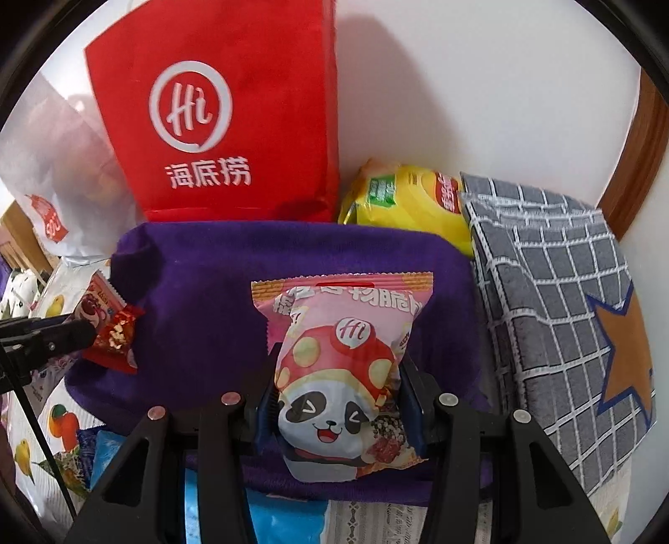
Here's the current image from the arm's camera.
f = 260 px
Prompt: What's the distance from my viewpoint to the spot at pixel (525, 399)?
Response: Depth: 11.9 centimeters.

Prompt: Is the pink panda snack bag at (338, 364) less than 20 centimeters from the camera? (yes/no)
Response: yes

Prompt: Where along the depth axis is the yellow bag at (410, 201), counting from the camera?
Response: Depth: 23.5 centimeters.

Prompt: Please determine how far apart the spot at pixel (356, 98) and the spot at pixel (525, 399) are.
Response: ~31.8 centimeters

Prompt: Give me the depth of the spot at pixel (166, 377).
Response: About 16.8 centimeters.

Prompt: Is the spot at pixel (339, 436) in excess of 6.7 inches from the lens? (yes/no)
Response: no

